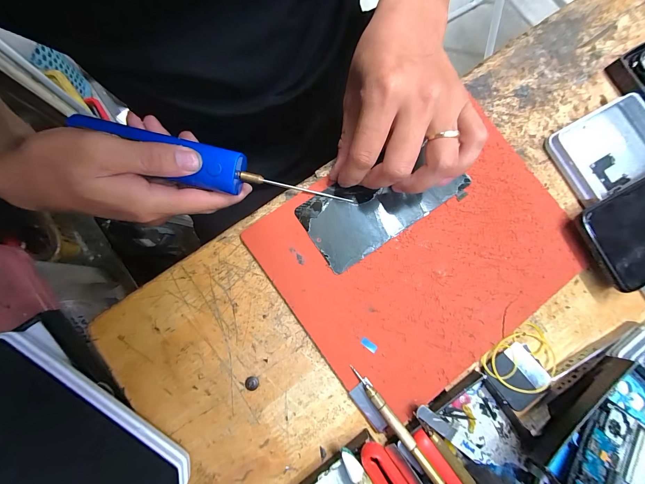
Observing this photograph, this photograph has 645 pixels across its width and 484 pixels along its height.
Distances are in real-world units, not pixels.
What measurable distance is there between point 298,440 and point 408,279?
0.517 feet

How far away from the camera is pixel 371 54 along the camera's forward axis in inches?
7.47

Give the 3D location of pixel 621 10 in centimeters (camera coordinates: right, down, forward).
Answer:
(32.0, -24.7, 29.1)

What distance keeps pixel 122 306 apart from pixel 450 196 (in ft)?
0.98

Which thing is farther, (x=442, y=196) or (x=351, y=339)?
(x=442, y=196)

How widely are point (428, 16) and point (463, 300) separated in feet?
0.74

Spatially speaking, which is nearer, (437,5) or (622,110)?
(437,5)

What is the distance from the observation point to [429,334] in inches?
9.13

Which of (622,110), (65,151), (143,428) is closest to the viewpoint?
(65,151)

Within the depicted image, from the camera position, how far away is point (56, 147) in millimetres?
174

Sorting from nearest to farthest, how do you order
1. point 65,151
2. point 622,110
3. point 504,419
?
point 65,151, point 504,419, point 622,110

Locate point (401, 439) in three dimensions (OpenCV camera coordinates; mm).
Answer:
(59, 147, 203)

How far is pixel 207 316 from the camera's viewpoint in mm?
228

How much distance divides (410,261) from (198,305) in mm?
186

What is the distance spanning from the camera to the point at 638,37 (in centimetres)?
28.4

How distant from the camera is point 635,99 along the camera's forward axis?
0.26 metres

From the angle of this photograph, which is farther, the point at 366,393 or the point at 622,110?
the point at 622,110

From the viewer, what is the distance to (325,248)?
0.778ft

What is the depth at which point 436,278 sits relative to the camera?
240 mm

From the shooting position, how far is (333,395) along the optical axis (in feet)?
0.74

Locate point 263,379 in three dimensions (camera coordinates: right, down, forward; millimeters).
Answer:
(-48, 112, 223)

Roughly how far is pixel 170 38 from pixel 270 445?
38.0 centimetres

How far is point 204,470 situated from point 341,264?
19.1cm
